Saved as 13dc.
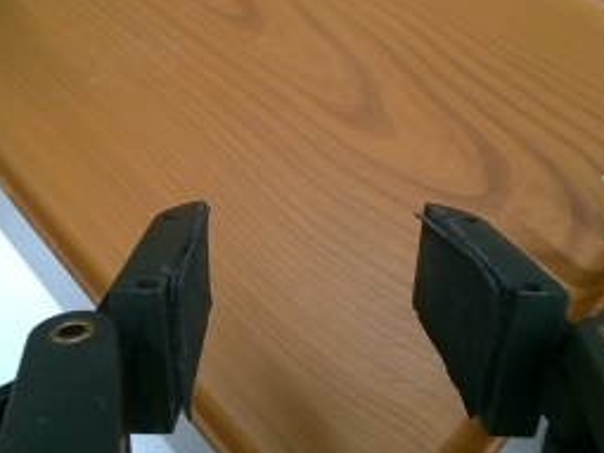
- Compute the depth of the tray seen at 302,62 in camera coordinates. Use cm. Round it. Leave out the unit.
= 21
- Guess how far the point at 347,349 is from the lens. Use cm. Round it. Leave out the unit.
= 15
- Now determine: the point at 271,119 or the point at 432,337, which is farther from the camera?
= point at 271,119
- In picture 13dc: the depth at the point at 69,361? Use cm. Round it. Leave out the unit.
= 6
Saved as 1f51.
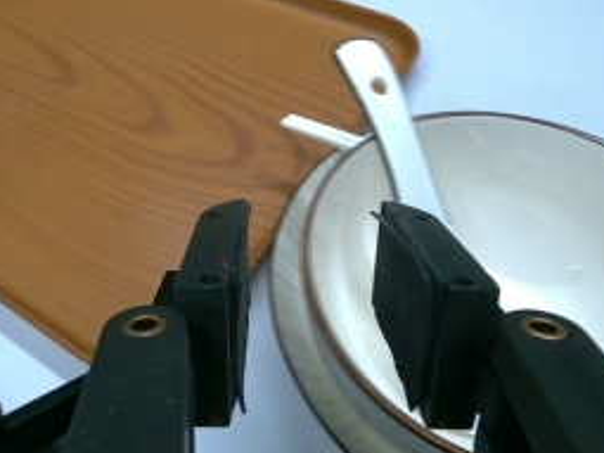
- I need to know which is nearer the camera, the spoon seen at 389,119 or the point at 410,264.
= point at 410,264
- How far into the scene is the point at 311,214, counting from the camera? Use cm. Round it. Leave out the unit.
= 15
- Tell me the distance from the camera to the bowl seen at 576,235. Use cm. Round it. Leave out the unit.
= 18
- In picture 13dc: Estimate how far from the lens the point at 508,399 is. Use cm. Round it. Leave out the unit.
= 8
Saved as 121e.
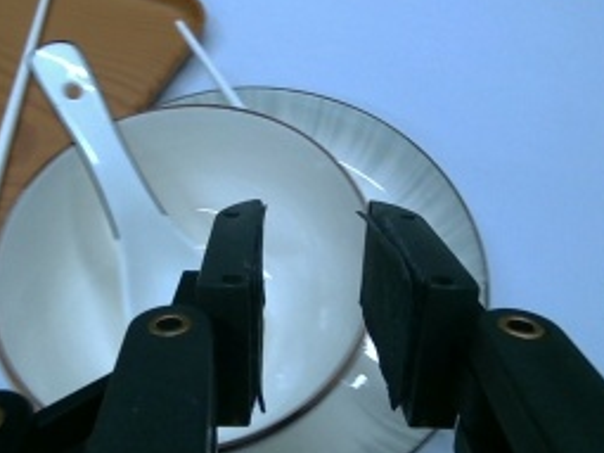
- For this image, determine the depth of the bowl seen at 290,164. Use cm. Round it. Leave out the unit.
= 18
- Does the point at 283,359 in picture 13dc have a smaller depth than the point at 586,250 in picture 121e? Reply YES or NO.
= YES.
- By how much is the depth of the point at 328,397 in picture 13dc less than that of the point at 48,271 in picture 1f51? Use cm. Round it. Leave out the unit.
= 7
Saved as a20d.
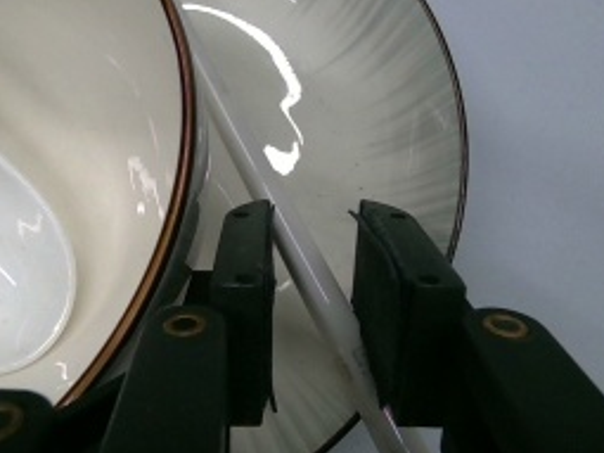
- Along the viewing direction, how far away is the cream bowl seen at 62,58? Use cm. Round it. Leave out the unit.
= 12
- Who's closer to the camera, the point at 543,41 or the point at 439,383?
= point at 439,383
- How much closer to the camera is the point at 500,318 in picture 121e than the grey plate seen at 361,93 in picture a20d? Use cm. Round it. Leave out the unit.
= 6
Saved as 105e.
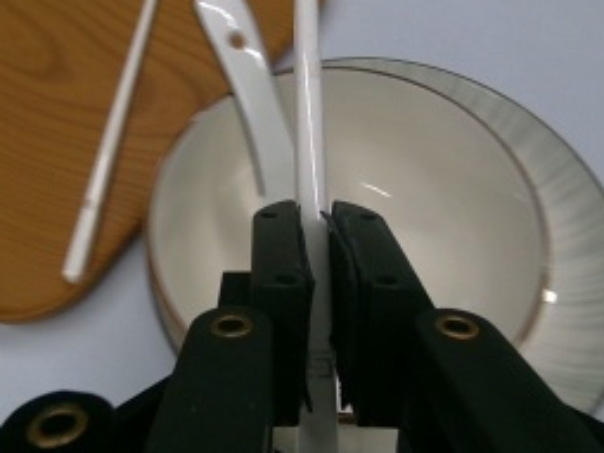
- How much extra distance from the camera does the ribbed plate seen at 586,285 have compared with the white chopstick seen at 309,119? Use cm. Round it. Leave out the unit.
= 8
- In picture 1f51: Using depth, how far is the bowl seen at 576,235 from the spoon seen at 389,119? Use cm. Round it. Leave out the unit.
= 8
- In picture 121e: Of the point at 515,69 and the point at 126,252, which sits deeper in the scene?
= point at 515,69
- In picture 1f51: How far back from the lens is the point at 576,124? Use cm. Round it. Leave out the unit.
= 28
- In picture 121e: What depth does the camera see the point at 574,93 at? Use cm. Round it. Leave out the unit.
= 30
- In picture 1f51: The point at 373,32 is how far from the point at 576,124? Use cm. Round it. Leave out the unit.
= 13
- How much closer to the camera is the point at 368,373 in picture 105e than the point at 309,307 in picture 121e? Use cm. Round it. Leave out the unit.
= 11
